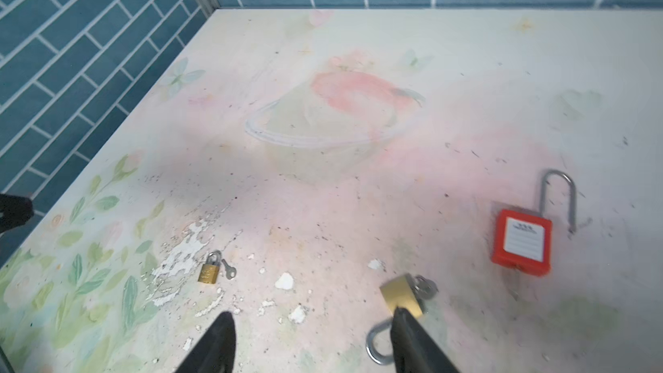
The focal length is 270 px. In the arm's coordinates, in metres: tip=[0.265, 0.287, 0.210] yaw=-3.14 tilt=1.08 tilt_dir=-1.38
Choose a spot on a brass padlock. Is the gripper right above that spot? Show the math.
Brass padlock: at (209, 271)
Going straight down, the gripper lands at: (377, 346)
Offset right in the image ≈ -0.188 m
Offset up in the image ≈ 0.075 m
Image right, in the arm's axes = (cos(yaw), sin(yaw)) = (cos(-3.14), sin(-3.14)) = (-1.000, -0.002)
Image up, in the arm's axes = (-sin(yaw), cos(yaw)) = (0.002, -1.000)
Move = offset right × image right + offset up × image up = -0.188 × (-1.000, -0.002) + 0.075 × (0.002, -1.000) = (0.188, -0.075) m
Goal = tip + move = (0.265, 0.287) + (0.188, -0.075) = (0.453, 0.212) m
Distance to move = √(0.188² + (-0.075)²) = 0.202 m
Lined up (within 0.02 m)? 0.202 ≥ 0.02, so no
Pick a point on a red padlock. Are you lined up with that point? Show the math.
Red padlock: at (524, 232)
Going straight down, the gripper lands at: (377, 346)
Offset right in the image ≈ 0.142 m
Offset up in the image ≈ 0.079 m
Image right, in the arm's axes = (cos(yaw), sin(yaw)) = (cos(-3.14), sin(-3.14)) = (-1.000, -0.002)
Image up, in the arm's axes = (-sin(yaw), cos(yaw)) = (0.002, -1.000)
Move = offset right × image right + offset up × image up = 0.142 × (-1.000, -0.002) + 0.079 × (0.002, -1.000) = (-0.142, -0.079) m
Goal = tip + move = (0.265, 0.287) + (-0.142, -0.079) = (0.123, 0.208) m
Distance to move = √((-0.142)² + (-0.079)²) = 0.162 m
Lined up (within 0.02 m)? 0.162 ≥ 0.02, so no
